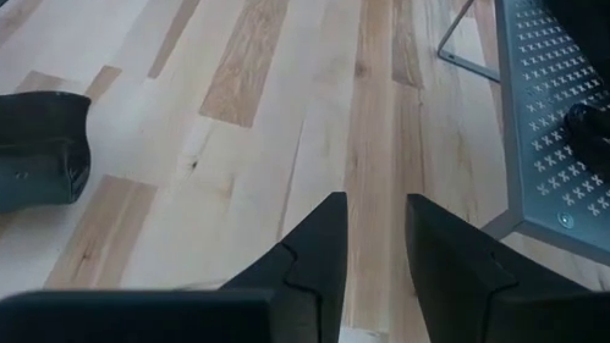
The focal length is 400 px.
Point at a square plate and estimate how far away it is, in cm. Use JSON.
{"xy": [21, 151], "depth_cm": 27.1}
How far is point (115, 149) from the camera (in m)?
0.297
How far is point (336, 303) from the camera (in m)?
0.079
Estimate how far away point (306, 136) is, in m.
0.359
